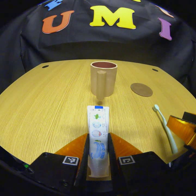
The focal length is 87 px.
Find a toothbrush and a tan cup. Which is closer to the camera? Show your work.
Toothbrush: at (167, 130), depth ~ 15.1 cm
Tan cup: at (103, 79), depth ~ 17.9 cm
Depths: 15.1 < 17.9
Closer to the camera: toothbrush
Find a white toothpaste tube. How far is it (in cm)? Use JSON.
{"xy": [97, 128], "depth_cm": 13.8}
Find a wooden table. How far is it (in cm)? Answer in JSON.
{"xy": [40, 100], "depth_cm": 22.6}
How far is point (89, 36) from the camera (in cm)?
45.3
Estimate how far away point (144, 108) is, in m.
0.221
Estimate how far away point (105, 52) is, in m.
0.549
